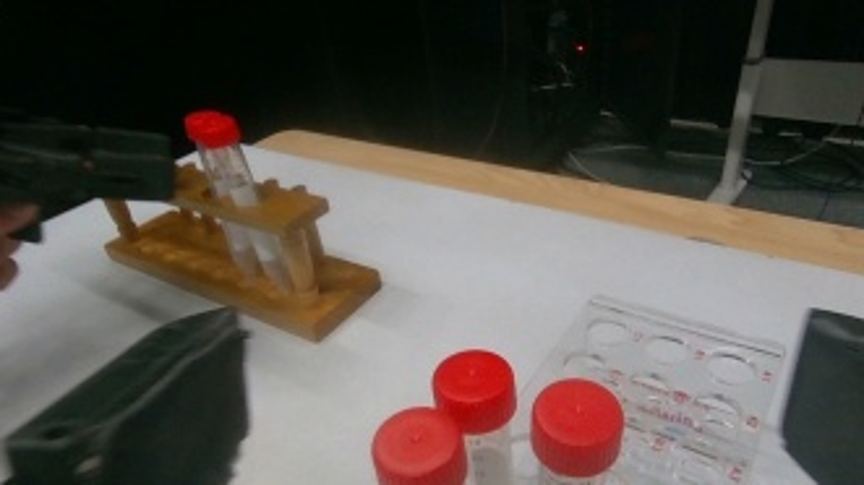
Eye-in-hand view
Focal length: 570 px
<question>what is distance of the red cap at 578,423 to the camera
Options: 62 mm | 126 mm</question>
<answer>126 mm</answer>
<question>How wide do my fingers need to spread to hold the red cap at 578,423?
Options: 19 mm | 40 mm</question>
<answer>19 mm</answer>
